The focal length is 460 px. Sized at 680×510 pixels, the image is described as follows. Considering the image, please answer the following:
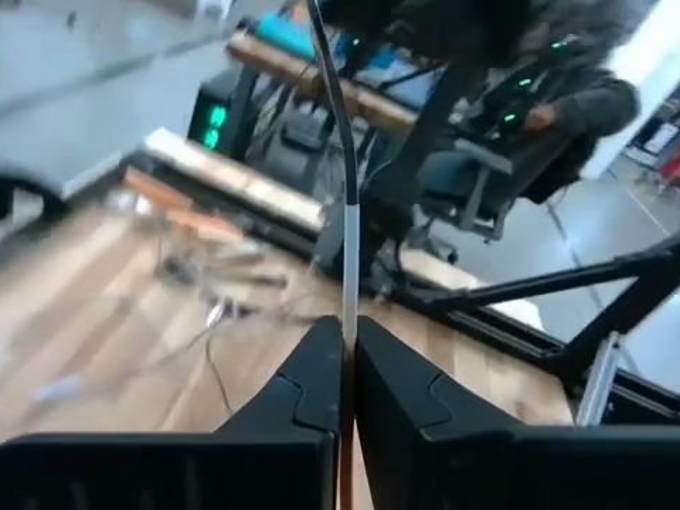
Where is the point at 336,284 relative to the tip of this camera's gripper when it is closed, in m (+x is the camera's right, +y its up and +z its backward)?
(-0.008, -0.023, -0.567)

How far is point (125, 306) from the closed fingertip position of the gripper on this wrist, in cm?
44.4

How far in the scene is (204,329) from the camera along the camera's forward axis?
509 millimetres

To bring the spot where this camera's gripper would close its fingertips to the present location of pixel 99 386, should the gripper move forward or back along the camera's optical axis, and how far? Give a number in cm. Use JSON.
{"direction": "forward", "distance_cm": 29.3}

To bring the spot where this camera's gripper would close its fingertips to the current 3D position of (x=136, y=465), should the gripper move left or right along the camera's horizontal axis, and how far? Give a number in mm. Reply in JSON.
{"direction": "left", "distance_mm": 17}

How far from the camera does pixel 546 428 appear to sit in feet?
0.124

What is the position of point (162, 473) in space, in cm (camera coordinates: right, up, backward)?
(-1.4, -1.7, -3.4)

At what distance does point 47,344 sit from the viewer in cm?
41.0

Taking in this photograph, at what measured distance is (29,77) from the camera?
8.341ft

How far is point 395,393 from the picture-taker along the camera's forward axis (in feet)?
0.225

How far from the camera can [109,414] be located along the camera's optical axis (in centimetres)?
38.7

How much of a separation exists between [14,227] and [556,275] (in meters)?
0.680

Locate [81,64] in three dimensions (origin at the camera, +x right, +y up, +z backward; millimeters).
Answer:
(-1743, 1286, -2944)

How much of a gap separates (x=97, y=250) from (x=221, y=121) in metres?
1.727

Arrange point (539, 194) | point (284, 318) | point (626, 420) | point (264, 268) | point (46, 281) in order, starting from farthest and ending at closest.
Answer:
point (539, 194) > point (626, 420) > point (264, 268) > point (284, 318) > point (46, 281)

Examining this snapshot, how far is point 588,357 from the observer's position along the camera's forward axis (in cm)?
70.0

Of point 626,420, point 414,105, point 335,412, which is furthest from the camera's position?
point 414,105

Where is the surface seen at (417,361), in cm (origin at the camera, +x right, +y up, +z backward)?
(1.3, -1.9, -8.1)

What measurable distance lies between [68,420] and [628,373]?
2.674 feet

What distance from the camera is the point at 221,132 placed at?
6.834 ft

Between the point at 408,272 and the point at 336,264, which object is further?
the point at 408,272

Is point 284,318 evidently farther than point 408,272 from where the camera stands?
No

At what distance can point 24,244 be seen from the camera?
0.480 m

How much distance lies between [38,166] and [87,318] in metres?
1.950

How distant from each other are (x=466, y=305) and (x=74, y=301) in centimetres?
52.1

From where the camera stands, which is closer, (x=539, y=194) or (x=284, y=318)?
(x=284, y=318)

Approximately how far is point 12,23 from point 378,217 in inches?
143.27
